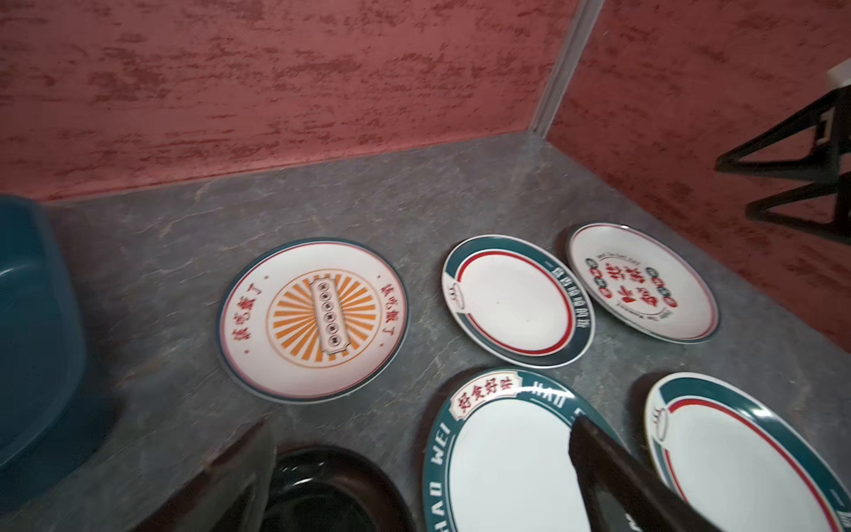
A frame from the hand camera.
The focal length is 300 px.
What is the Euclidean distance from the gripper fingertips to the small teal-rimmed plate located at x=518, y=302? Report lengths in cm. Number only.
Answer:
29
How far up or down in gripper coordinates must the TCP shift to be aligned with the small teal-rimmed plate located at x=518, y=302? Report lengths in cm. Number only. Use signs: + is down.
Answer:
11
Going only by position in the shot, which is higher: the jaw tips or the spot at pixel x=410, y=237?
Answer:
the spot at pixel x=410, y=237
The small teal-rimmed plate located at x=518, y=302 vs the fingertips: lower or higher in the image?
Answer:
higher
